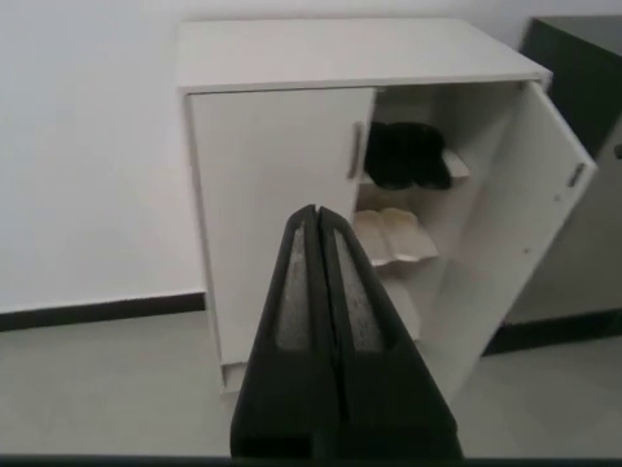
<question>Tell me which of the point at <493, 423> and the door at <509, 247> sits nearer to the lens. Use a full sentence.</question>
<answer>Comparing how far the point at <493, 423> and the door at <509, 247> are from the camera, the nearer is the door at <509, 247>.</answer>
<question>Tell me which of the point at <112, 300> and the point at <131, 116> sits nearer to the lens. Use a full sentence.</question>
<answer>Comparing how far the point at <112, 300> and the point at <131, 116> are from the camera, the nearer is the point at <131, 116>.</answer>
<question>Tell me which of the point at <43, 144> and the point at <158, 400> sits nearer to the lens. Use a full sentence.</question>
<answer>Comparing how far the point at <43, 144> and the point at <158, 400> are from the camera, the nearer is the point at <43, 144>.</answer>
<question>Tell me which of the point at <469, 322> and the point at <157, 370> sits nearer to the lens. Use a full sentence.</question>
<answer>Comparing how far the point at <469, 322> and the point at <157, 370> are from the camera, the nearer is the point at <469, 322>.</answer>
